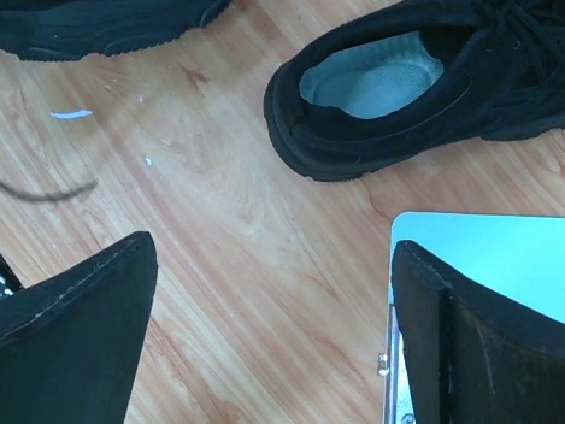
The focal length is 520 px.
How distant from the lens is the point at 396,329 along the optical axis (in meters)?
0.361

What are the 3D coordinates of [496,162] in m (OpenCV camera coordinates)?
(0.149, -0.035, 0.353)

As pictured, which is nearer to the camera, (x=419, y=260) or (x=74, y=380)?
(x=74, y=380)

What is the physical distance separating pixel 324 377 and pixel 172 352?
0.113 meters

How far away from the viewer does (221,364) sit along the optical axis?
38.3 centimetres

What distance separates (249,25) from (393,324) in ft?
0.774

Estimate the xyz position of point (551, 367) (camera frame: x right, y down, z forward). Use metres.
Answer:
(0.029, 0.017, 0.056)

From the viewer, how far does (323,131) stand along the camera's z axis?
272mm

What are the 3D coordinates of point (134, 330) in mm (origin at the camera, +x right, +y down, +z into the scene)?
(-37, 30, 133)

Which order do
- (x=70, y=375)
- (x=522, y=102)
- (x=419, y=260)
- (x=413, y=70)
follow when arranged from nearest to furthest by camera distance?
(x=70, y=375) < (x=419, y=260) < (x=522, y=102) < (x=413, y=70)

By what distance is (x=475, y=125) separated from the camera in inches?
11.52

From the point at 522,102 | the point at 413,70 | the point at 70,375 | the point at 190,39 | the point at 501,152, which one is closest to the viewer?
the point at 70,375

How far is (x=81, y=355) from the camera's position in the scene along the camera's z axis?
0.332 feet

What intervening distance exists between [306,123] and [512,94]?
0.118 meters

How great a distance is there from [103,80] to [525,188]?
31.6 cm

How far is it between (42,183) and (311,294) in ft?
0.723

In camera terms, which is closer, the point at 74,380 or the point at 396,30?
the point at 74,380

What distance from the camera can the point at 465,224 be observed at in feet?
1.166

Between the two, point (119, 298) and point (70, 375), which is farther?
point (119, 298)

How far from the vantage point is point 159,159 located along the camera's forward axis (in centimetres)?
38.4

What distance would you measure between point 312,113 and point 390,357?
0.193 metres

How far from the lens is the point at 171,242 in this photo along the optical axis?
38.5cm

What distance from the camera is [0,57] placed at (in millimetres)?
397
